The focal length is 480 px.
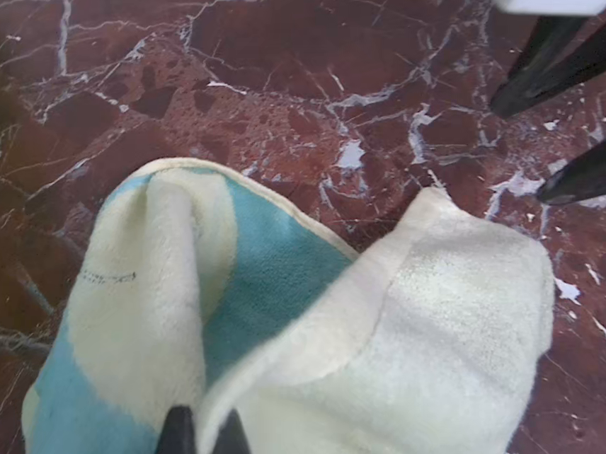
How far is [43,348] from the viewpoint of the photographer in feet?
0.782

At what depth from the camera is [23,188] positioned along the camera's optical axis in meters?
0.268

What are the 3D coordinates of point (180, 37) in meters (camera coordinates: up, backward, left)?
(0.127, -0.320, 0.088)

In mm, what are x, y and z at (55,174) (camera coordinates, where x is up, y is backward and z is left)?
(30, -274, 155)

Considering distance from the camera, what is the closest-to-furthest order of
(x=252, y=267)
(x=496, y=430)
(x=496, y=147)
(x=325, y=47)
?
(x=496, y=430), (x=252, y=267), (x=496, y=147), (x=325, y=47)

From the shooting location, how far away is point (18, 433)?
22.4cm

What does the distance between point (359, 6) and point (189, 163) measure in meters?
0.173

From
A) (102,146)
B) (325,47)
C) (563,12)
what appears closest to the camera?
(563,12)

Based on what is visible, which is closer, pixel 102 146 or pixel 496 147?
pixel 102 146

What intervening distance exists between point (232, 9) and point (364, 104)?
0.390 feet

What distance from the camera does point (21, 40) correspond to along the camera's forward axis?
1.013 ft

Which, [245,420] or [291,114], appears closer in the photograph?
[245,420]

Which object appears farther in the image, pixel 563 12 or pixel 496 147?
pixel 496 147

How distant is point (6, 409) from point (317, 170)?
20.5 centimetres

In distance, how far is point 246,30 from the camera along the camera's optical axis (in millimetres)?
326

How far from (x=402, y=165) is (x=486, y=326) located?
113mm

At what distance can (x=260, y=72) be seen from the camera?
0.314 meters

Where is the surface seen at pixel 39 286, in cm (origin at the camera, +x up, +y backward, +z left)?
(-3.2, -24.9, 14.7)

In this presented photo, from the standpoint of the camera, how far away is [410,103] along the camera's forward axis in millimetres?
312

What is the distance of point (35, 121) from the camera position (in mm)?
286

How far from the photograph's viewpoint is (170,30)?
0.322 m

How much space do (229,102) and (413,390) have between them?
19.9 centimetres

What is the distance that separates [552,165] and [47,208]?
295 mm
